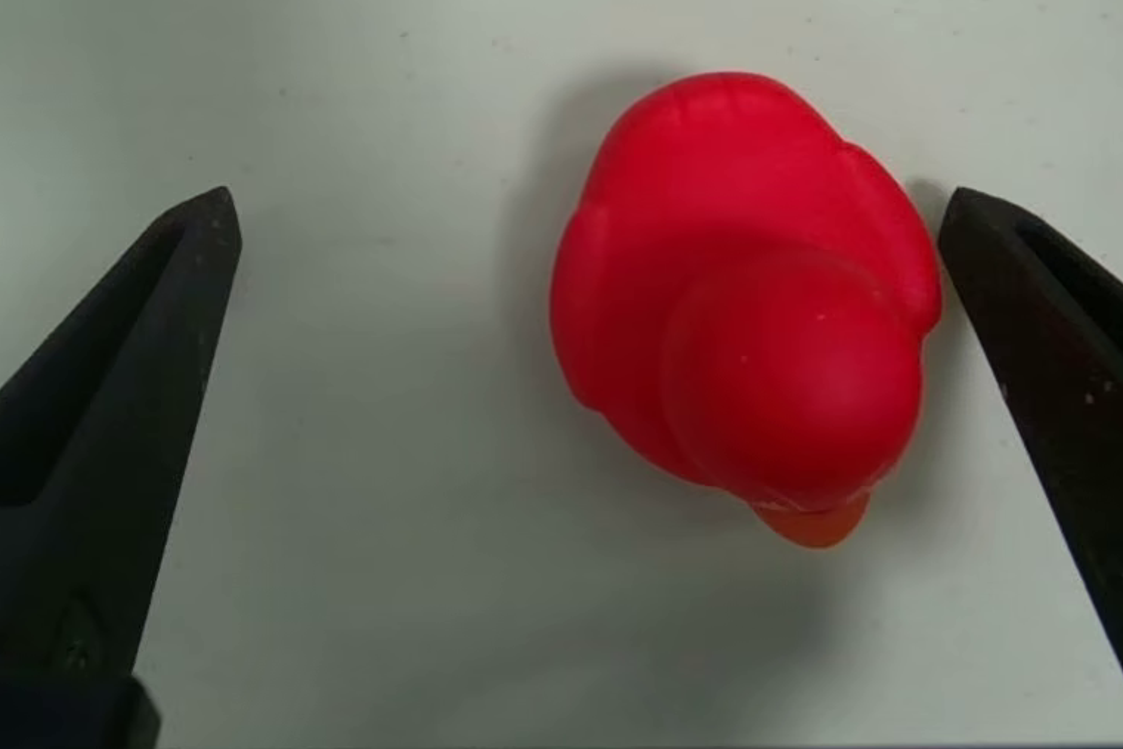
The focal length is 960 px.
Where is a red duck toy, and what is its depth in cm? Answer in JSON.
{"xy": [745, 297], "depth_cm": 9.6}
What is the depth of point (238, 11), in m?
0.14
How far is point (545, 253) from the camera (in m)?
0.14
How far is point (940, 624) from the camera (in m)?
0.13
